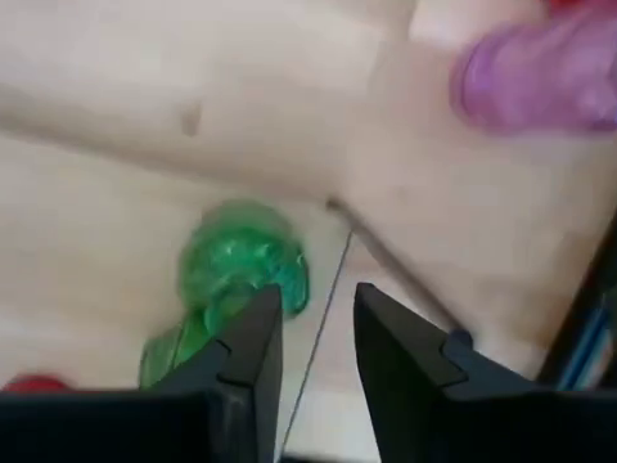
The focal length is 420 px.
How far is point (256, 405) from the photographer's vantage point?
61 mm

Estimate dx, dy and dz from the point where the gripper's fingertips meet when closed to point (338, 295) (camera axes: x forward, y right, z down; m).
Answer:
(0.201, 0.018, 0.029)

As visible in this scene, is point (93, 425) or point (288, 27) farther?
point (288, 27)

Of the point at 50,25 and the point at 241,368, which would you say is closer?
the point at 241,368

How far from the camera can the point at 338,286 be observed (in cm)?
30.9

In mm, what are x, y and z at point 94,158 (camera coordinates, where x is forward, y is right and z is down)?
(221, -118, -40)

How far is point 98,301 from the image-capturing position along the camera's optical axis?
0.243 m

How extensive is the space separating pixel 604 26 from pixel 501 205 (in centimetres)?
13.7

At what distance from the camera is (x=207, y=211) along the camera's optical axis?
0.774 feet

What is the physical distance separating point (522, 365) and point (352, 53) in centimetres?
27.9

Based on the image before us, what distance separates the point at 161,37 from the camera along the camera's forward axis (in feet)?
0.812

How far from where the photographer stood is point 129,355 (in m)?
0.255

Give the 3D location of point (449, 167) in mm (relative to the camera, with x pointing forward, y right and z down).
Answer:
(293, 96, -44)

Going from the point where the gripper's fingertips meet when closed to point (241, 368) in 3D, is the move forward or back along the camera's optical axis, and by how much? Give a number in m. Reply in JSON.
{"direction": "back", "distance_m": 0.047}

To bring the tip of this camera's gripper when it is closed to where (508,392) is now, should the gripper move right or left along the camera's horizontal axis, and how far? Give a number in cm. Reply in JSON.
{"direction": "right", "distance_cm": 2.4}

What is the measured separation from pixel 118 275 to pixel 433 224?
8.42 inches

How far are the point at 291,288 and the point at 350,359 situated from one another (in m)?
0.134

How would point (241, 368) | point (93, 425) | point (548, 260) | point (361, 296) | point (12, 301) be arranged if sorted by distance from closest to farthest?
point (93, 425), point (241, 368), point (361, 296), point (12, 301), point (548, 260)

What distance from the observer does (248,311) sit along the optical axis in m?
0.084

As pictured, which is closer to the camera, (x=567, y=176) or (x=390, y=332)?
(x=390, y=332)

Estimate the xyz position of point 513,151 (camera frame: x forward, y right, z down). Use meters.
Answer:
(0.295, 0.141, -0.055)

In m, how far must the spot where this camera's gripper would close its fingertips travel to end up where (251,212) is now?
0.136

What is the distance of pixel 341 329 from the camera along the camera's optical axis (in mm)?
320

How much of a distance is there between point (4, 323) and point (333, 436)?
25.9 cm

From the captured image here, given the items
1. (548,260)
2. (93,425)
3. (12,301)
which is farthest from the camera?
(548,260)

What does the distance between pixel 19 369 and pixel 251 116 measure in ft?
0.713

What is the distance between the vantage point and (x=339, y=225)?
0.812 feet
